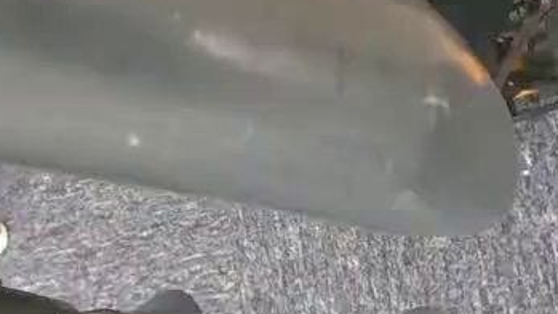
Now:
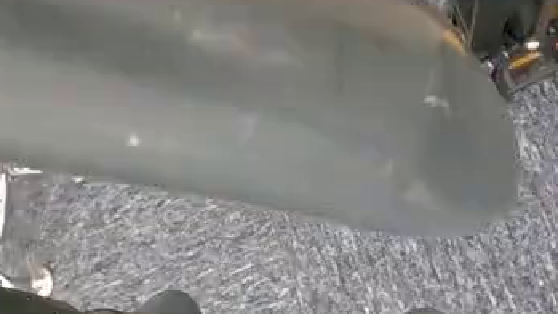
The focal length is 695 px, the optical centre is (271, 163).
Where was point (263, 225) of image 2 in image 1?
[217, 218]
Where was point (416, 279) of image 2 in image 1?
[353, 294]
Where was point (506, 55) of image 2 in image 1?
hidden
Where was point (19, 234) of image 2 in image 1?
out of view
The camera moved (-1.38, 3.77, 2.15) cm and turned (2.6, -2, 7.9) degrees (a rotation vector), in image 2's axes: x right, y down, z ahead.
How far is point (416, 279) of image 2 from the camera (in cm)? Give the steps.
Match in image 1: (353, 294)
Lens distortion: small
Without the rotation = (353, 294) rotated by (-2.6, 2, -7.9) degrees = (398, 313)
Shift in y = 313 - 279 = 34 px
Pixels from centre = 313 - 163 = 150 px
Depth = (focal length · move down - pixels from centre · move ahead) / shift = (695 · 3.77 - 150 · 2.15) / 34 = (2620.15 - 322.5) / 34 = 2297.65 / 34 = 67.6 cm
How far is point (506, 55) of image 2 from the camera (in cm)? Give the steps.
Match in image 1: hidden, so can't triangulate
Depth by eye ≈ 58.5 cm
